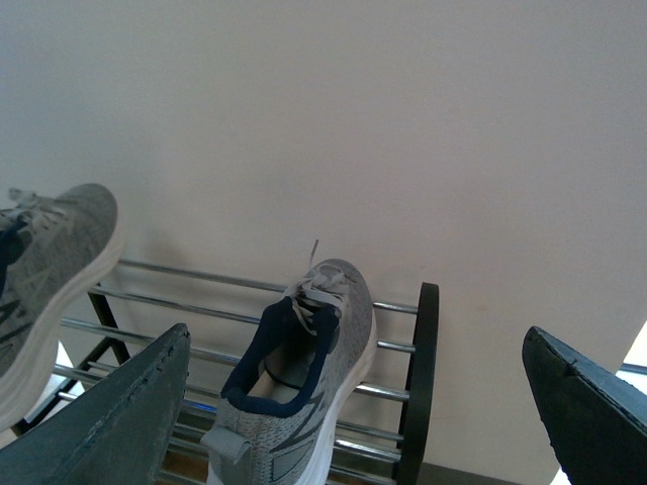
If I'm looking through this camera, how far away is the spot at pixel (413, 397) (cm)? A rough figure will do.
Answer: From the viewpoint of this photo, the spot at pixel (413, 397) is 31 cm away.
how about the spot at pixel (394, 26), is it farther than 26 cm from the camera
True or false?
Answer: True.
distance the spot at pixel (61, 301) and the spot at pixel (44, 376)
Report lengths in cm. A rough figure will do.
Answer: Measured in 3D, the distance from the spot at pixel (61, 301) to the spot at pixel (44, 376) is 6 cm.
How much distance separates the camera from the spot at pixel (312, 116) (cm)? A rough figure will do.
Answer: Seen from the camera, the spot at pixel (312, 116) lies at a depth of 43 cm.
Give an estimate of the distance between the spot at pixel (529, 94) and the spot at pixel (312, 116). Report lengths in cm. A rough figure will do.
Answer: The distance separating the spot at pixel (529, 94) and the spot at pixel (312, 116) is roughly 21 cm.
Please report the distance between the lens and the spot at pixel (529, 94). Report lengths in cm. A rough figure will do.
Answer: From the lens, the spot at pixel (529, 94) is about 37 cm away.
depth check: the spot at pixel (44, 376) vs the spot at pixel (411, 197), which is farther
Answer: Between the spot at pixel (44, 376) and the spot at pixel (411, 197), the object deeper in the scene is the spot at pixel (411, 197).
